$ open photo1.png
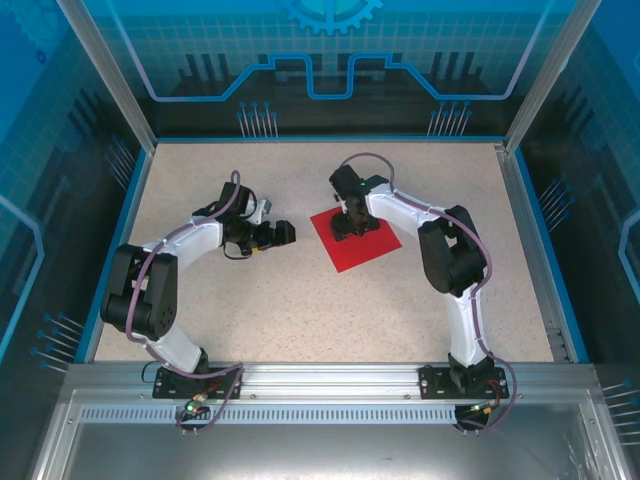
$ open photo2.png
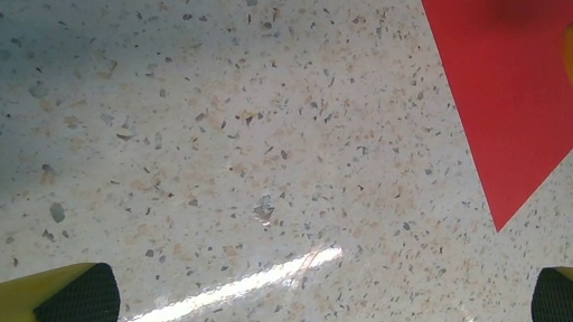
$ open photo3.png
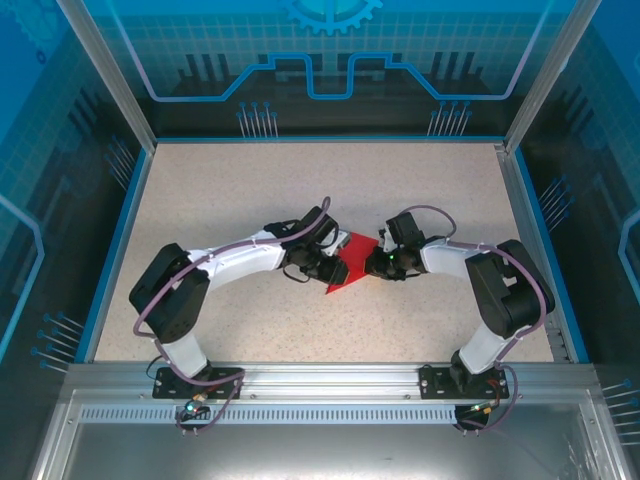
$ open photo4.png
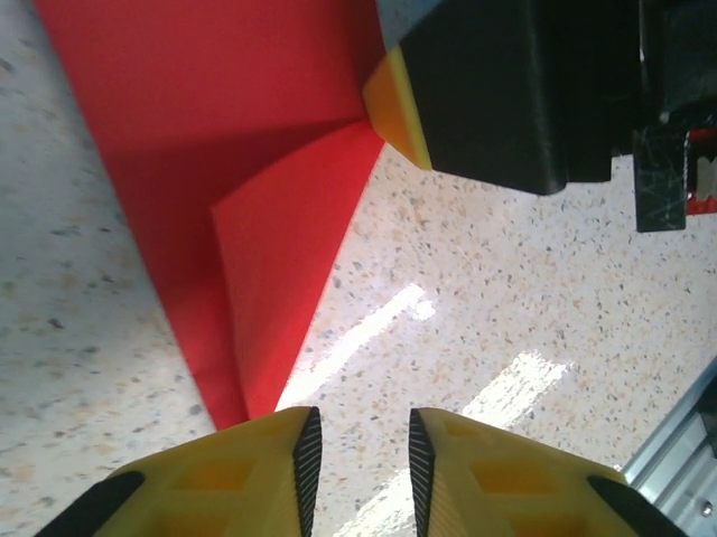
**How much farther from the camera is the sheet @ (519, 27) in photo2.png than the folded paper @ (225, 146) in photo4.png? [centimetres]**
8.7 cm

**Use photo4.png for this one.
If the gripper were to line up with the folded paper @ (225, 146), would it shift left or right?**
left

